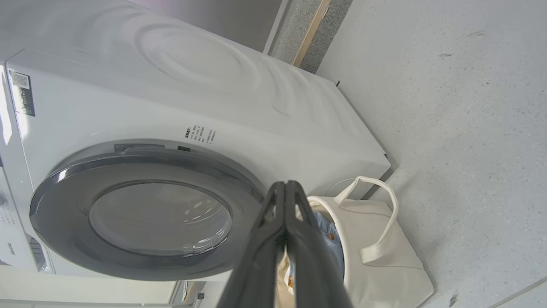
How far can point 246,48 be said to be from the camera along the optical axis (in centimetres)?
71.5

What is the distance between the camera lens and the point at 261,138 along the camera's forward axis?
1.519ft

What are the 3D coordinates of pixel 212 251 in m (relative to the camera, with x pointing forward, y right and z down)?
(0.668, -0.160, 0.257)

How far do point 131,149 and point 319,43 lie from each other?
2.824 ft

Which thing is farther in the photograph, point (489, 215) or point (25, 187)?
point (25, 187)

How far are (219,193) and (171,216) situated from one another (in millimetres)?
207

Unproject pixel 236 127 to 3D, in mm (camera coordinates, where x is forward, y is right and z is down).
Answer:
(440, -65, -46)

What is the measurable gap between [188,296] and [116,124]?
2277 millimetres

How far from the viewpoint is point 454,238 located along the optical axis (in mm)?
437

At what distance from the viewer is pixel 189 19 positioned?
3.673 feet

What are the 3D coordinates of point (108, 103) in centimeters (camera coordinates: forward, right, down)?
(37.7, -24.4, -7.5)

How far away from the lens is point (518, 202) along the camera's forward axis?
0.360m

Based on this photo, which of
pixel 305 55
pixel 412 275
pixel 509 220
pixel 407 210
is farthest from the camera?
pixel 305 55

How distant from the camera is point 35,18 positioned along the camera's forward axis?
1.342ft

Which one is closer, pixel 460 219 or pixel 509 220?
pixel 509 220

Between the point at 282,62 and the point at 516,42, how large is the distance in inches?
21.97

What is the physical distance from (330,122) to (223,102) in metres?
0.275

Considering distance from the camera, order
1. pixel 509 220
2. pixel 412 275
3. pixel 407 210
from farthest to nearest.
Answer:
pixel 407 210, pixel 412 275, pixel 509 220

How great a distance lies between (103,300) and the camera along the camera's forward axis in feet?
6.921

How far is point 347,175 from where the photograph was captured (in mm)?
577

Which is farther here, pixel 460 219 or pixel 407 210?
pixel 407 210

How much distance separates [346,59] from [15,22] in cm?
85.5

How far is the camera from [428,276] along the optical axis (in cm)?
45.2
